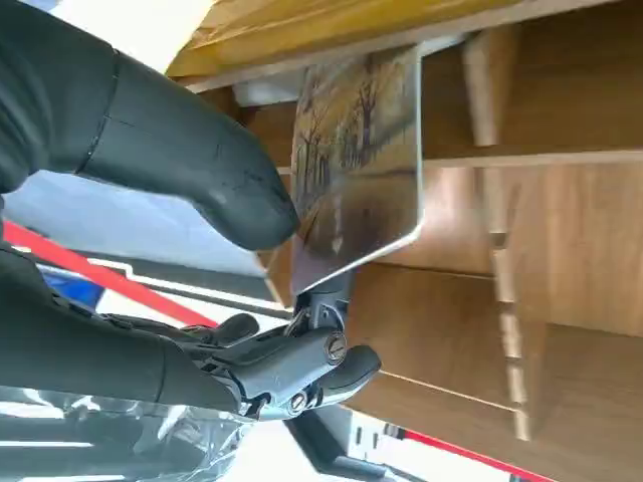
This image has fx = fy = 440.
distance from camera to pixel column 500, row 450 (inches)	8.2
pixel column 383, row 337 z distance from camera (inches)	9.6
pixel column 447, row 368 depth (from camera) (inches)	8.6
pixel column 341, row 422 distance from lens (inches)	48.3
